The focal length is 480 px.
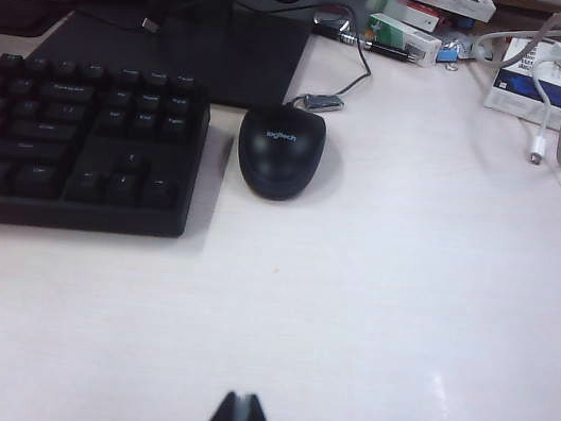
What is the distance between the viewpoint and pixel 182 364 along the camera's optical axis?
226mm

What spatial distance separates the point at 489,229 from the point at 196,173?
0.661 feet

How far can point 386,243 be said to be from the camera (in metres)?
0.304

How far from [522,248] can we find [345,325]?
144 mm

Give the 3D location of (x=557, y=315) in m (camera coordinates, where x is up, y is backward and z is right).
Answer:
(-0.060, -0.275, 0.158)

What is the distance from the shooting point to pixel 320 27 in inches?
22.30

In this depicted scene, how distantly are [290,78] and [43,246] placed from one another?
0.894 ft

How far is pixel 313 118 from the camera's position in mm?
361

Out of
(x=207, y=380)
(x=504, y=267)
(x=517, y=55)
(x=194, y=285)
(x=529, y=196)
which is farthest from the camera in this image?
(x=517, y=55)

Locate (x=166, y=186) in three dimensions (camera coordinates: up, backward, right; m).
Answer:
(0.014, -0.275, -0.065)

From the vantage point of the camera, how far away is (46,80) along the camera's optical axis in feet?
1.084

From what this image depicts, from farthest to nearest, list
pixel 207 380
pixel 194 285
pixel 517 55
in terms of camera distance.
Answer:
1. pixel 517 55
2. pixel 194 285
3. pixel 207 380

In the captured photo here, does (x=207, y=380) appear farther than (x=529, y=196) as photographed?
No

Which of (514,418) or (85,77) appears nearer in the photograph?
(514,418)

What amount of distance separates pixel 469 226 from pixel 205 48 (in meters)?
0.304

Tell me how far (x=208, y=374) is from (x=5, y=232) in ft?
0.480

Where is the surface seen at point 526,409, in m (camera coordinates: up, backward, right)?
(-0.094, -0.228, 0.116)

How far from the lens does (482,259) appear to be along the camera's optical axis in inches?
11.96

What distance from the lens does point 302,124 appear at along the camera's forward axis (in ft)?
1.122

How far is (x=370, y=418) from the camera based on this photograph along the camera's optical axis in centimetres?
21.7

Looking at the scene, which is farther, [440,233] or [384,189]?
[384,189]

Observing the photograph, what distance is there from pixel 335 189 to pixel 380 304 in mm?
102

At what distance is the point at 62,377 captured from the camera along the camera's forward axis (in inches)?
8.45
